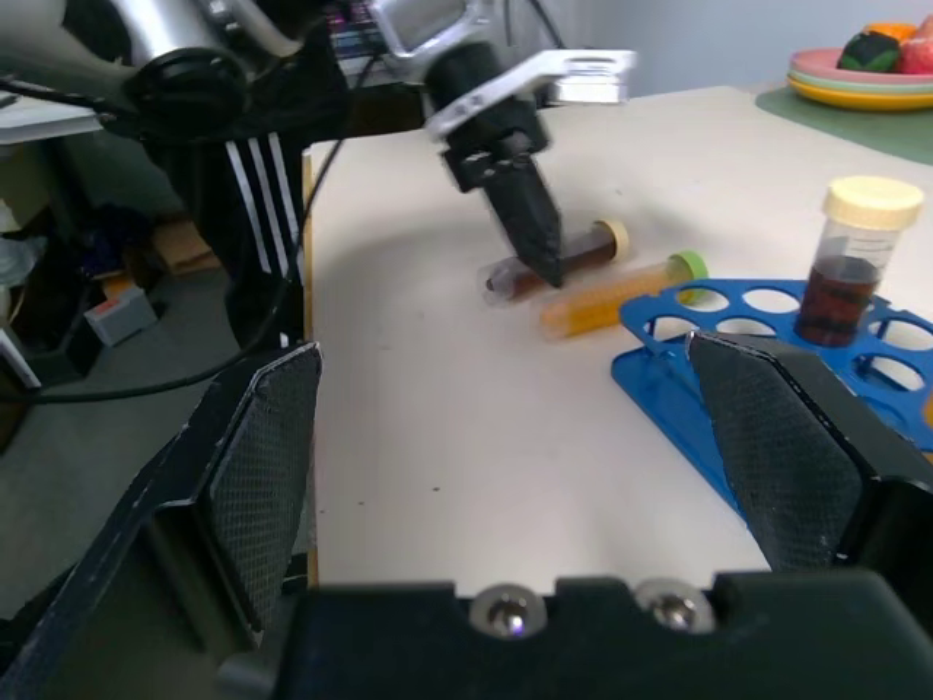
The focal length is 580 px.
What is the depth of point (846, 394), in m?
0.072
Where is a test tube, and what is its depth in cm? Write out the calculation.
Pixel: (869, 210)
Endpoints: (826, 345), (882, 178)
Span in the image = √((882 − 826)² + (345 − 178)²) = 176 px
Actual span ≈ 7.7 cm
Depth = focal length × actual span ÷ span in the image = 580 × 7.7 ÷ 176 = 25.4 cm
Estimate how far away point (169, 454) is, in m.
0.065
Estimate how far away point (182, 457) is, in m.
0.064
